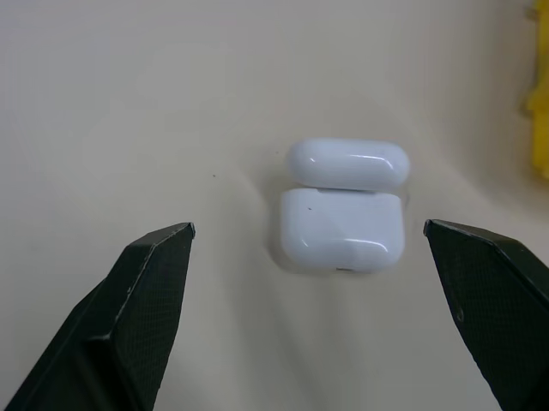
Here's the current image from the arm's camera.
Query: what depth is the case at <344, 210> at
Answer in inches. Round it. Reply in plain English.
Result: From where the picture was taken, the case at <344, 210> is about 6in away.
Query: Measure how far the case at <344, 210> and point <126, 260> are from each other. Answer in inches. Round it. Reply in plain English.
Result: Going straight from the case at <344, 210> to point <126, 260> covers 4in.
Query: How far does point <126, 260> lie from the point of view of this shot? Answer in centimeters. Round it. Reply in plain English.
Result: The estimated depth of point <126, 260> from the camera is 7cm.
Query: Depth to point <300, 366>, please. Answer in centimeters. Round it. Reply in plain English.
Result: The range from the camera to point <300, 366> is 14cm.
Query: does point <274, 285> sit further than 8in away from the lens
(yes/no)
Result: no
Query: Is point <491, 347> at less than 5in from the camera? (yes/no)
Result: yes
